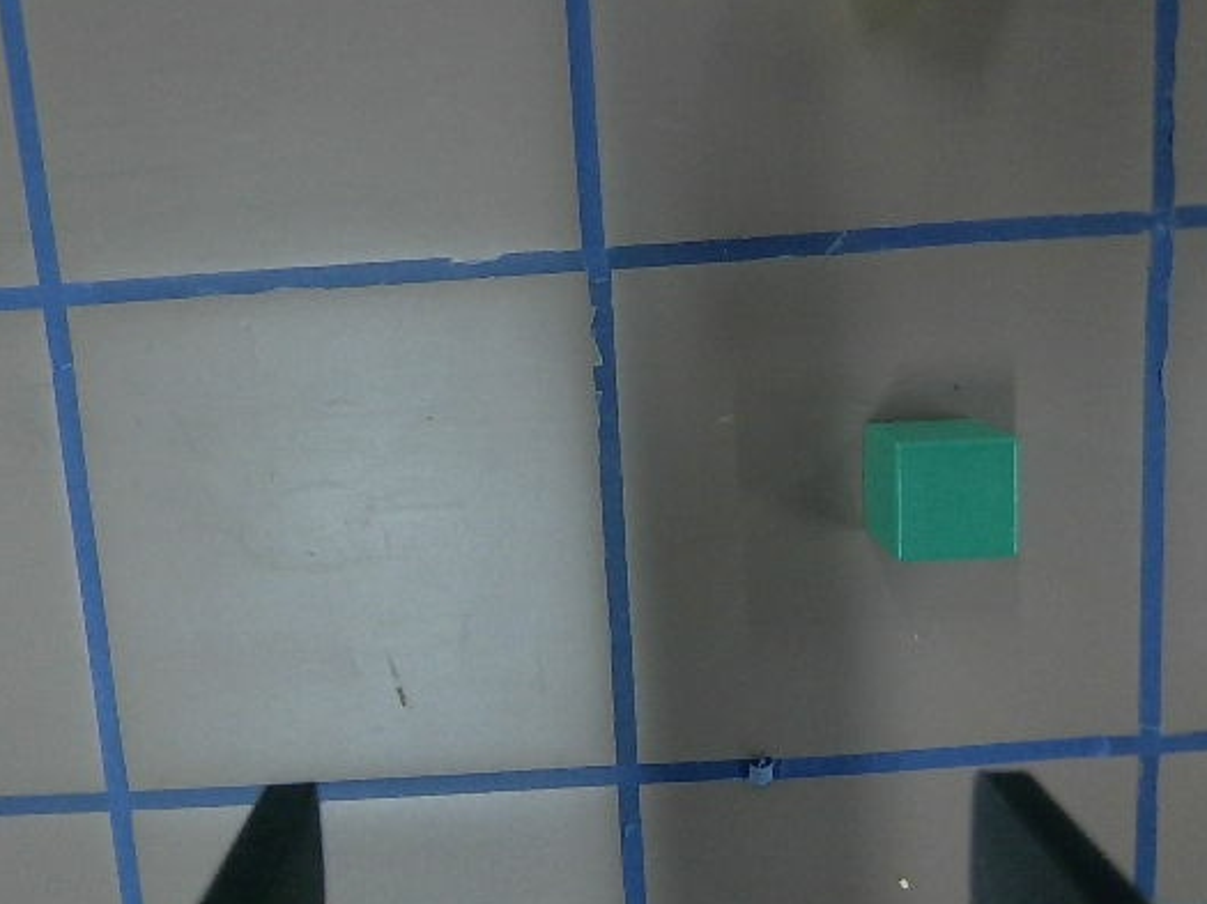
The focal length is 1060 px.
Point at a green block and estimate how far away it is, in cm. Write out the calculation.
Location: (941, 477)
Endpoints: (865, 489), (1017, 489)
Size in the image = 1017 - 865 = 152 px
Actual size ~ 6.2 cm
Distance = focal length * actual size / size in the image = 1060 * 6.2 / 152 = 43.2 cm
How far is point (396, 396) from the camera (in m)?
0.47
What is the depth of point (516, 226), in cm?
45.8
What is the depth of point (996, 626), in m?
0.48
